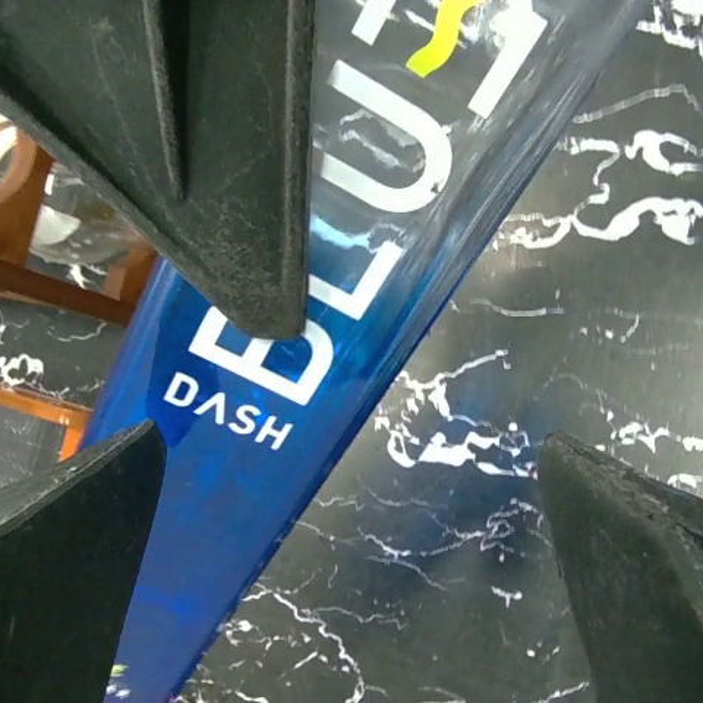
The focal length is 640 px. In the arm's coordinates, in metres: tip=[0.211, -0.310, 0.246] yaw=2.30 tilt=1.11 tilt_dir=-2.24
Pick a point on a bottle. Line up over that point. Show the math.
Bottle: pixel (243, 484)
Spot straight below the gripper: (344, 432)
Offset right in the image ≈ -0.027 m
Offset up in the image ≈ -0.012 m
Image right, in the arm's axes = (cos(yaw), sin(yaw)) = (cos(2.30), sin(2.30)) = (-0.666, 0.746)
Image up, in the arm's axes = (-sin(yaw), cos(yaw)) = (-0.746, -0.666)
Move = offset right × image right + offset up × image up = -0.027 × (-0.666, 0.746) + (-0.012) × (-0.746, -0.666) = (0.027, -0.012) m
New position = tip + move = (0.211, -0.310) + (0.027, -0.012) = (0.238, -0.322) m
Length of the move = √(0.027² + (-0.012)²) = 0.030 m
Already lined up (within 0.02 m)? 0.030 ≥ 0.02, so no
